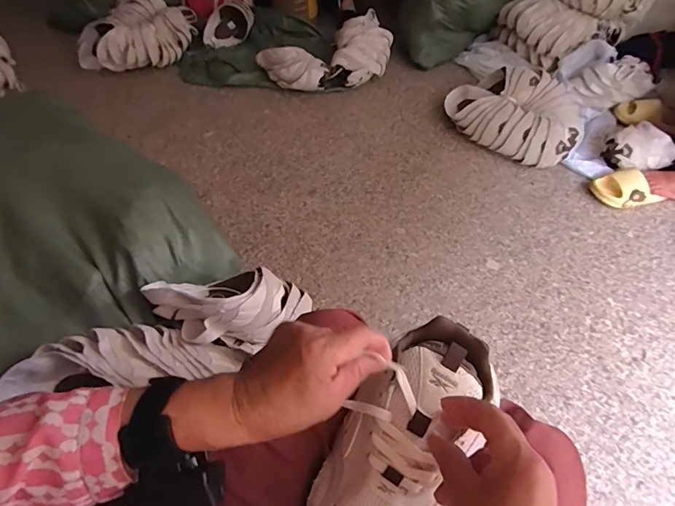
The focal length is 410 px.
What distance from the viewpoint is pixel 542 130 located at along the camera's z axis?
1.193 metres

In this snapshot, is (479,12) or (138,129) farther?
(479,12)

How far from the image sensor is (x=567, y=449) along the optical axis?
389 millimetres

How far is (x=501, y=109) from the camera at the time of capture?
1288 mm

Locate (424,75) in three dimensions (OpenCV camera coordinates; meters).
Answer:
(0.338, -0.689, 1.592)

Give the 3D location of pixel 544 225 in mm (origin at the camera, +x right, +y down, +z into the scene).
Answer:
(574, -76, 1135)

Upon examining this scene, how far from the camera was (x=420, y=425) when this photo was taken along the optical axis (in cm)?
34.7

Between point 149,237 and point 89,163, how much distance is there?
0.189 meters

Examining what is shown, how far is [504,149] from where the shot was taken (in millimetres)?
1264

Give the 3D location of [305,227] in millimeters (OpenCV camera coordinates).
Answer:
(-88, -70, 1112)

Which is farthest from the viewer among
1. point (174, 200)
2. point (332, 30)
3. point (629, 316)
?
point (332, 30)

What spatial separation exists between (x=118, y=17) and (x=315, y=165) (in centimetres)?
90.0

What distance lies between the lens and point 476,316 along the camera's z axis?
954 millimetres

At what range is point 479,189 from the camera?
3.982 ft

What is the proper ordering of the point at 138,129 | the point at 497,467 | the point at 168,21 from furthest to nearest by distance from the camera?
the point at 168,21
the point at 138,129
the point at 497,467

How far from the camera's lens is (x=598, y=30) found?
1.514m

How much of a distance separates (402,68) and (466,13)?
0.934 feet

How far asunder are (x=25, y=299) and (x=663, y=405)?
1.245m

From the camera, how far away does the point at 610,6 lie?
1442mm

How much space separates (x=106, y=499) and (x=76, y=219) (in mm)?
567

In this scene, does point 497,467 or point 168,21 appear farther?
point 168,21

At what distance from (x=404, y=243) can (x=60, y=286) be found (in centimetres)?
76.5
